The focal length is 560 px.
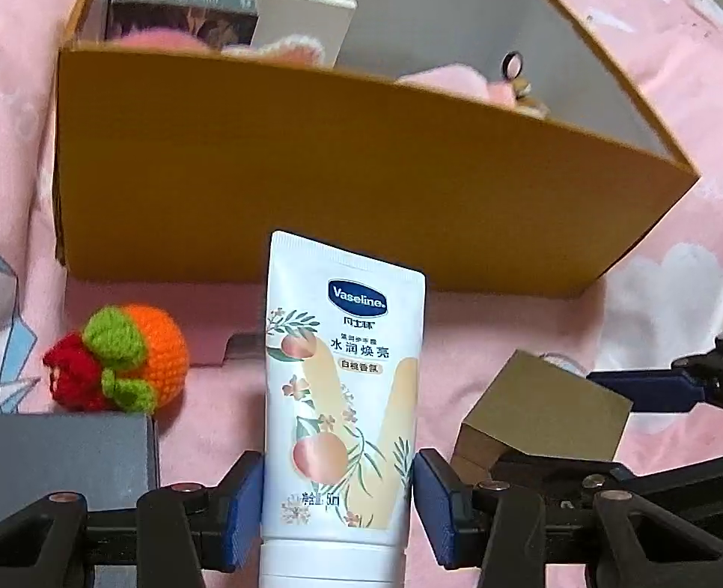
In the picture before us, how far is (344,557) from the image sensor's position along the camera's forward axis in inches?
5.07

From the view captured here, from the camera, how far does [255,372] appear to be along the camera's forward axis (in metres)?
0.240

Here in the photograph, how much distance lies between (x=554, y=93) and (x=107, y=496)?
35.9 cm

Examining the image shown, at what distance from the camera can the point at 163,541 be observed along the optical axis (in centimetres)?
7.8

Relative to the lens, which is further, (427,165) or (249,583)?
(427,165)

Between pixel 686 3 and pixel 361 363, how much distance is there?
53.99 inches

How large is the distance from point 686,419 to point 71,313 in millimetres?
346

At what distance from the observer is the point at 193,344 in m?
0.233

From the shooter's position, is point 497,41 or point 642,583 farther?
point 497,41

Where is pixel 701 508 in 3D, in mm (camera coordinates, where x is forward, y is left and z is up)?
(124, -94, -57)

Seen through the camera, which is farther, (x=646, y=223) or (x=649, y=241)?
(x=649, y=241)

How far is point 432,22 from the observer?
0.381 meters

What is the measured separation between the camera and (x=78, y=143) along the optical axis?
166mm

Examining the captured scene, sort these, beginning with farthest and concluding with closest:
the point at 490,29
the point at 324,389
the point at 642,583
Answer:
the point at 490,29, the point at 324,389, the point at 642,583

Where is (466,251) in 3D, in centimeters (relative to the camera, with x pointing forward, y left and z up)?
(27.0, -5.1, 2.1)

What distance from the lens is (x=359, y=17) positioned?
1.203ft

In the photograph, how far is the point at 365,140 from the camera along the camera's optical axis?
0.645 feet

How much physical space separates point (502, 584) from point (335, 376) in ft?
0.293

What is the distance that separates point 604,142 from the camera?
0.221 m

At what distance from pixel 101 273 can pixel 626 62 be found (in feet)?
1.374

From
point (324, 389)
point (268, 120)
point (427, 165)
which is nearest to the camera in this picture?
point (324, 389)

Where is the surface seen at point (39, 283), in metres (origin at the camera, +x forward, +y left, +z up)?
(0.224, 0.146, 0.007)

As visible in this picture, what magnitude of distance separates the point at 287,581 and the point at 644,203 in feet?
0.815
